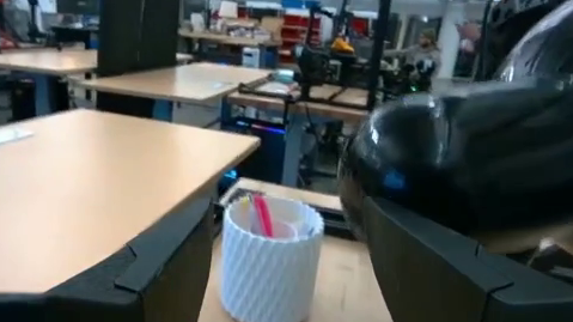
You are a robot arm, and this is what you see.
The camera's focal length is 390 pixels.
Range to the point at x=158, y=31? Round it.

About 2.5m from the camera.

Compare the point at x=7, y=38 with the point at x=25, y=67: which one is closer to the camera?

The point at x=25, y=67 is in front.

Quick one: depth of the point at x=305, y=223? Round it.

It's about 0.5m away.

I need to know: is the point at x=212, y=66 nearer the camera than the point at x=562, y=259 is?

no

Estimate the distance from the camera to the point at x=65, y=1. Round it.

3.2m.

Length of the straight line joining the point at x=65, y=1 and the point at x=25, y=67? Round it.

Best guess: 1.6m.

